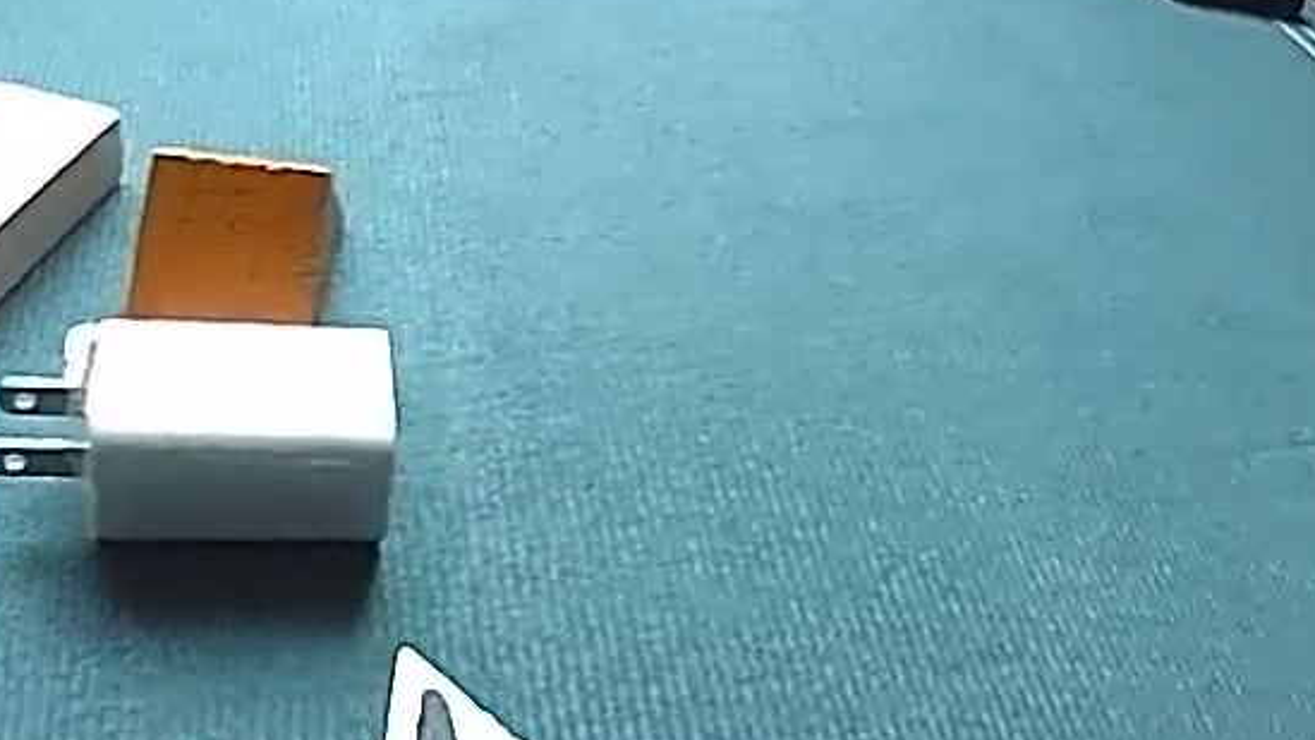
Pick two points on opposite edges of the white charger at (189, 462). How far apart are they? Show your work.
Actual span ~ 3.2 cm
Edge pixels: (189, 540), (191, 323)
Span in the image = sqrt((191 - 189)**2 + (540 - 323)**2) = 217 px
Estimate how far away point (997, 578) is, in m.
0.23
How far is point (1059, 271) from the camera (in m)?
0.30
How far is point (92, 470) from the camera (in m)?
0.19
